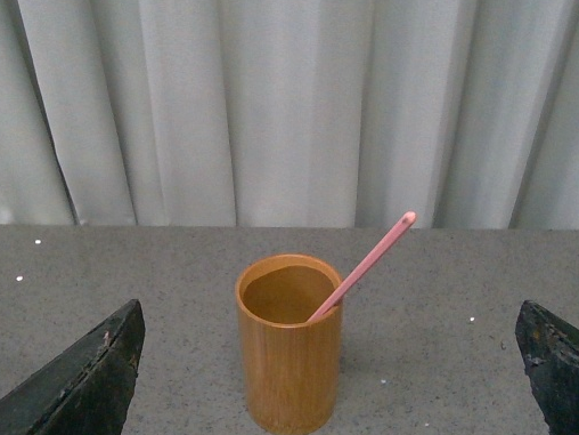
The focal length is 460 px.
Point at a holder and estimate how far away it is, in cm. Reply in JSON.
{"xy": [290, 354], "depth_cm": 32.5}
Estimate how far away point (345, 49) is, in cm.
52.3
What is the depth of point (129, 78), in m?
0.555
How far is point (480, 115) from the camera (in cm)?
60.7
